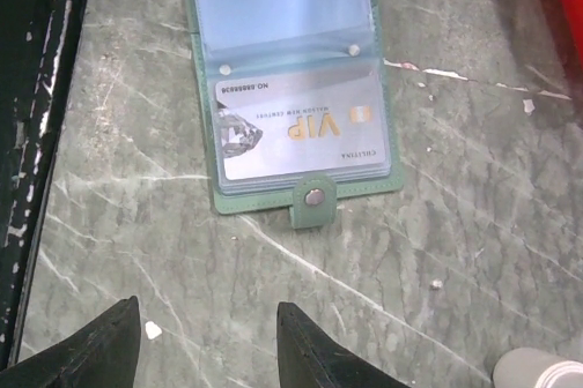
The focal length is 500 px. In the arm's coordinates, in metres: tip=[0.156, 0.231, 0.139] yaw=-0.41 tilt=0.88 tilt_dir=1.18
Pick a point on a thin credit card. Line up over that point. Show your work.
Thin credit card: at (299, 120)
Spot straight below the gripper: (220, 288)
Error right in the image ≈ 0.042 m
Error up in the image ≈ 0.090 m
Image right, in the arm's axes = (cos(yaw), sin(yaw)) = (cos(-0.41), sin(-0.41)) = (0.917, -0.399)
Image up, in the arm's axes = (-sin(yaw), cos(yaw)) = (0.399, 0.917)
Move = error right * image right + error up * image up = 0.042 * (0.917, -0.399) + 0.090 * (0.399, 0.917) = (0.074, 0.066) m
Goal = tip + move = (0.156, 0.231) + (0.074, 0.066) = (0.230, 0.297) m
Length of the move = sqrt(0.074^2 + 0.066^2) = 0.099 m
Already lined up (within 0.02 m)? 0.099 >= 0.02, so no
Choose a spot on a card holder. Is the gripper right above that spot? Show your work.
Card holder: at (285, 29)
Spot straight below the gripper: (220, 288)
Error right in the image ≈ 0.035 m
Error up in the image ≈ 0.140 m
Image right, in the arm's axes = (cos(yaw), sin(yaw)) = (cos(-0.41), sin(-0.41)) = (0.917, -0.399)
Image up, in the arm's axes = (-sin(yaw), cos(yaw)) = (0.399, 0.917)
Move = error right * image right + error up * image up = 0.035 * (0.917, -0.399) + 0.140 * (0.399, 0.917) = (0.088, 0.114) m
Goal = tip + move = (0.156, 0.231) + (0.088, 0.114) = (0.244, 0.345) m
Length of the move = sqrt(0.088^2 + 0.114^2) = 0.144 m
Lined up (within 0.02 m)? 0.144 >= 0.02, so no
